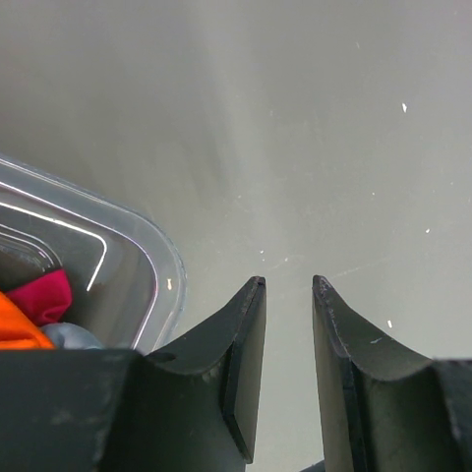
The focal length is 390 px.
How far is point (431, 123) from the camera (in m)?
0.30
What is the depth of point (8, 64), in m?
0.21
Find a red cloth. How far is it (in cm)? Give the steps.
Location: (45, 297)
Edge pixels: (33, 280), (53, 322)
Size in pixels = √((53 − 33)² + (322 − 280)²) = 47 px
Physical size ≈ 2.9 cm
Depth = focal length × physical size / size in pixels = 390 × 2.9 / 47 = 24.1 cm
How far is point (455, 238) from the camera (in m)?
0.34
